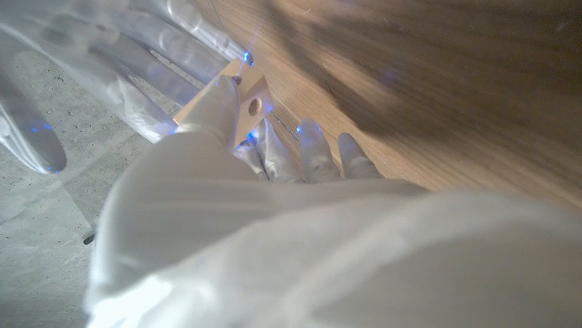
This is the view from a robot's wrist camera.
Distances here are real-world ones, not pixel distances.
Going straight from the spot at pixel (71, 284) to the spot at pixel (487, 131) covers 1511 mm.
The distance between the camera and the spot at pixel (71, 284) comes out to 964 mm.
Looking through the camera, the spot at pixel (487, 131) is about 101 mm away.
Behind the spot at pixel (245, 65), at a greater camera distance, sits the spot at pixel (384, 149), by 47 mm.
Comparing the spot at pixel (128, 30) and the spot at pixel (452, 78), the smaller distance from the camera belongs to the spot at pixel (452, 78).
